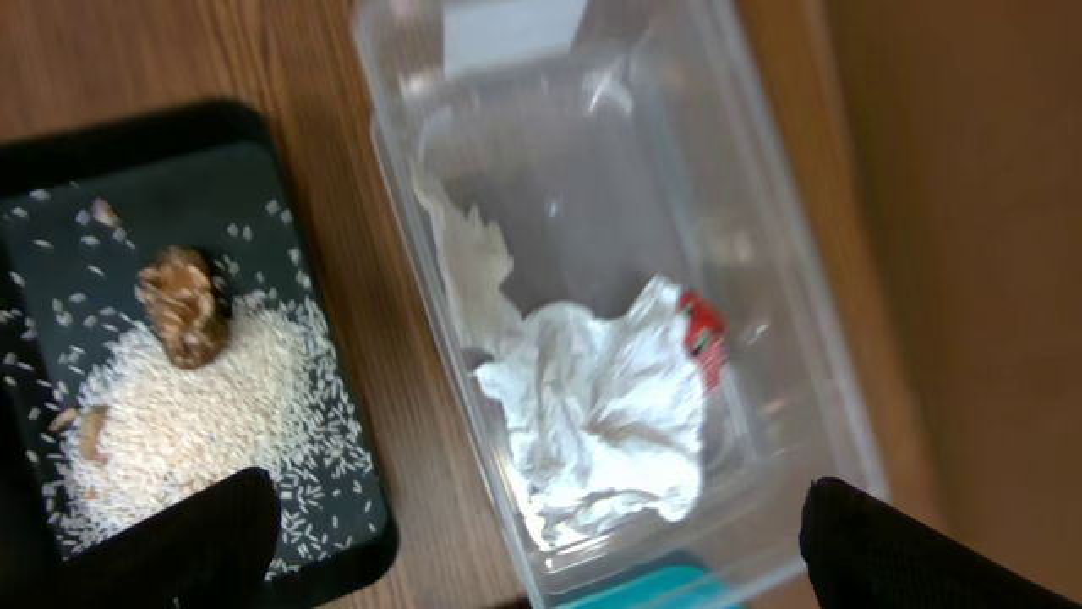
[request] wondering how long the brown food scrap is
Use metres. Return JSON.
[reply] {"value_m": 0.065}
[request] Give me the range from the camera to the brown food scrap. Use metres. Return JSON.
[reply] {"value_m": 0.296}
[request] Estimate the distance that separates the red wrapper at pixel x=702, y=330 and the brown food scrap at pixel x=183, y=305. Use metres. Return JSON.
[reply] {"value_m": 0.290}
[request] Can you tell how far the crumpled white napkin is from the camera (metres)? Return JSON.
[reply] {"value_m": 0.323}
